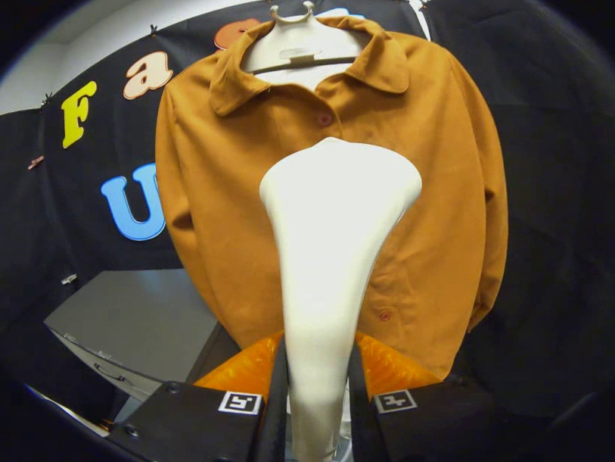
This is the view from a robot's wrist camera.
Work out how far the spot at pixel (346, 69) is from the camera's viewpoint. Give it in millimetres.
Depth: 215 millimetres.
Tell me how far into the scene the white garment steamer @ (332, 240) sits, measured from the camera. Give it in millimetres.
121 millimetres from the camera.
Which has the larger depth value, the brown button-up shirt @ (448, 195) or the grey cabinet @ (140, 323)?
It would be the grey cabinet.
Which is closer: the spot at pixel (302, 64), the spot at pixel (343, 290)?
Pretty sure it's the spot at pixel (343, 290).
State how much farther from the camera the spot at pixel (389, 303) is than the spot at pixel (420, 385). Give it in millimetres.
Around 215 millimetres, I think.
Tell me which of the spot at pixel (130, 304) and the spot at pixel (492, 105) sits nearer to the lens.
That would be the spot at pixel (130, 304).
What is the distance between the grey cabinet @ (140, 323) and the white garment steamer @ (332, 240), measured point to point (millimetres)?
The distance is about 413 millimetres.
